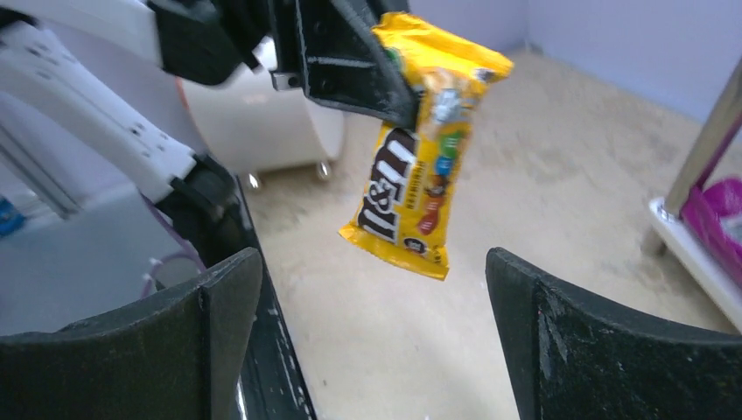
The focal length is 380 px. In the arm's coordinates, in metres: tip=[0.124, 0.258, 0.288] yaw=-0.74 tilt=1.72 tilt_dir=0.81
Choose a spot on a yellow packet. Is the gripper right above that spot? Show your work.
Yellow packet: at (451, 69)
Going straight down, the gripper lands: below the picture
Gap right in the picture ≈ 0.039 m
Gap up in the picture ≈ 0.055 m
Picture right, in the arm's axes = (cos(yaw), sin(yaw)) = (cos(-0.74), sin(-0.74)) = (0.738, -0.674)
Picture up, in the arm's axes = (-sin(yaw), cos(yaw)) = (0.674, 0.738)
Move = gap right × picture right + gap up × picture up = 0.039 × (0.738, -0.674) + 0.055 × (0.674, 0.738) = (0.066, 0.014) m
Target = tip + move = (0.124, 0.258) + (0.066, 0.014) = (0.190, 0.272) m
Distance to move = √(0.066² + 0.014²) = 0.067 m
Lined up (within 0.02 m)? 0.067 ≥ 0.02, so no
